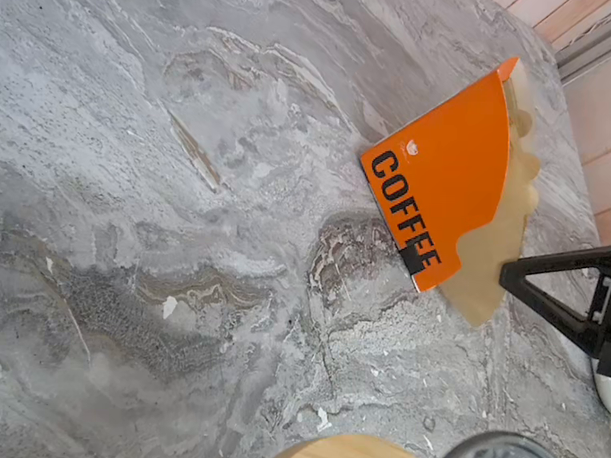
Question: Distance of the orange COFFEE box at x=444, y=182 from the lens? (Unit: cm) Roughly is fine.
Answer: 40 cm

Question: How far does the spot at pixel x=362, y=335 lie from the point of view of this shot? (Unit: cm) Roughly is fine.
Answer: 38 cm

Question: What's the distance between the orange COFFEE box at x=444, y=182 and the spot at pixel x=78, y=236? (Unit: cm) Roughly is fine.
Answer: 25 cm

Question: Guess how far the spot at pixel x=220, y=423 is from the lens. (Unit: cm) Roughly is fine.
Answer: 28 cm

